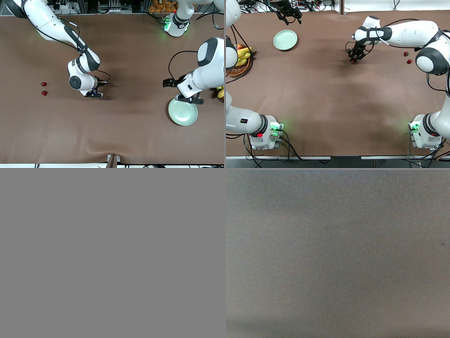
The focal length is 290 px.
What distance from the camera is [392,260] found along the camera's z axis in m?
0.135

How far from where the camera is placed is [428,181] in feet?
0.380

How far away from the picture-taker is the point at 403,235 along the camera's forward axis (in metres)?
0.128

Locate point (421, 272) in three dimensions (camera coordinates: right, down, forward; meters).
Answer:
(0.038, 0.009, 0.131)

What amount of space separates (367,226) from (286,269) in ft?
0.174

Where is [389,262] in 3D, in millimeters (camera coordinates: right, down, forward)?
(24, 4, 135)

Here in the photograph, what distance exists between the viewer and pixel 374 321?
0.151 meters

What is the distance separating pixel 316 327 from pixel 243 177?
0.285ft

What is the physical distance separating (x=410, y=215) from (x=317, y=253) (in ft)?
0.166

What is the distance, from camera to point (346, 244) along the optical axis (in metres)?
0.141

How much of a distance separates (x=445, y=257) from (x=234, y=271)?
0.390ft

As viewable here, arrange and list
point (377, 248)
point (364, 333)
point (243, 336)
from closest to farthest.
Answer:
point (377, 248), point (364, 333), point (243, 336)

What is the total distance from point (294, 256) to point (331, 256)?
21 mm

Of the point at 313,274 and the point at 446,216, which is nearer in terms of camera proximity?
the point at 446,216

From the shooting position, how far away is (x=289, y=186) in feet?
0.468

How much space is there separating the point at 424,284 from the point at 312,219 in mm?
61

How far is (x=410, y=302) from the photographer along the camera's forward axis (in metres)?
0.138

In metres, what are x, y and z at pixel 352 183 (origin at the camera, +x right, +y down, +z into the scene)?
(0.007, -0.030, 0.129)

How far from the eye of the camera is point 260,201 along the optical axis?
6.00 inches

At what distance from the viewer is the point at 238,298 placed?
0.185m

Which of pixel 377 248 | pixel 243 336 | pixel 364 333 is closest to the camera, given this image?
pixel 377 248

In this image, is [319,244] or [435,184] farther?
[319,244]

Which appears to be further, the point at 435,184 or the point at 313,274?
the point at 313,274
